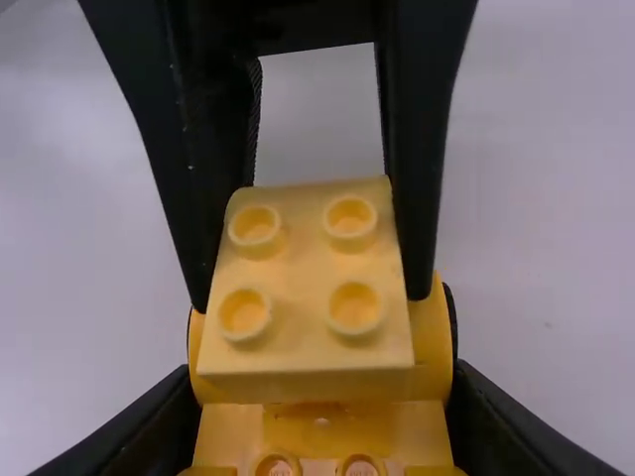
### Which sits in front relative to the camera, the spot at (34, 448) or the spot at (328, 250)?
That would be the spot at (328, 250).

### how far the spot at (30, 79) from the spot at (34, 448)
Somewhere around 21.8 cm.

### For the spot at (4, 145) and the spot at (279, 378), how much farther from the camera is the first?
My estimate is 12.6 cm.

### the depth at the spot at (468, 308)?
Approximately 11.1 cm.

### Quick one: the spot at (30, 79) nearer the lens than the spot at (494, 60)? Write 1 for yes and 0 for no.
0

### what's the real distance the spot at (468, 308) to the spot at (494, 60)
Estimated: 14.1 cm.

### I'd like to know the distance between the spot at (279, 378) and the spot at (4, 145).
Roughly 20.5 cm in a straight line.

